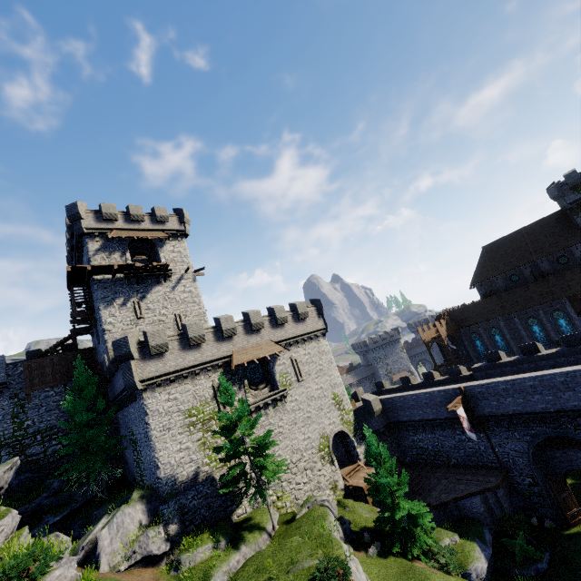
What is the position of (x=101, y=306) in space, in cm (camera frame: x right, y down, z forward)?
(-1731, 145, 2656)

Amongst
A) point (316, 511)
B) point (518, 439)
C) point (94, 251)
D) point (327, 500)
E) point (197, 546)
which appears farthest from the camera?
point (94, 251)

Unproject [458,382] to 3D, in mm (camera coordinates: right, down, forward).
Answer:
(17237, 9431, 29734)

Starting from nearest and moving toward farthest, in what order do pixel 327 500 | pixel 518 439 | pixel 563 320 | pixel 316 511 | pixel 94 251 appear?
1. pixel 316 511
2. pixel 327 500
3. pixel 518 439
4. pixel 94 251
5. pixel 563 320

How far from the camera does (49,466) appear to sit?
85.8ft

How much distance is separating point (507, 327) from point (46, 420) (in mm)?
58442

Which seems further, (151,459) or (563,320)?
(563,320)

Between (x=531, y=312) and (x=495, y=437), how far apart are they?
25.7 meters

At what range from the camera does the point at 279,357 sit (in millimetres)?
28719

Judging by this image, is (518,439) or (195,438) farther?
(518,439)

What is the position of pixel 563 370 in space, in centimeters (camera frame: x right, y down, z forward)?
(1934, 570, 2059)

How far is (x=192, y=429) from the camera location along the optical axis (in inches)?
863

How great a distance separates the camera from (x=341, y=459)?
31.3m

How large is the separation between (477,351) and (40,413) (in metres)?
57.6

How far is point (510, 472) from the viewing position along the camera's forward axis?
24.1m

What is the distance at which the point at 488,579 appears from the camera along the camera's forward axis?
1812 cm

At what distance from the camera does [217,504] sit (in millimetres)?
20359

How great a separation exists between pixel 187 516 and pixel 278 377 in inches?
478

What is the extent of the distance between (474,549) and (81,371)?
107 feet

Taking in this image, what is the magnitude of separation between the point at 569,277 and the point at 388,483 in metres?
39.0

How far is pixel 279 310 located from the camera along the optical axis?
97.9ft

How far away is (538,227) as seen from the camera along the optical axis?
144 feet

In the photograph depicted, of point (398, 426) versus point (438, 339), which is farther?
point (438, 339)
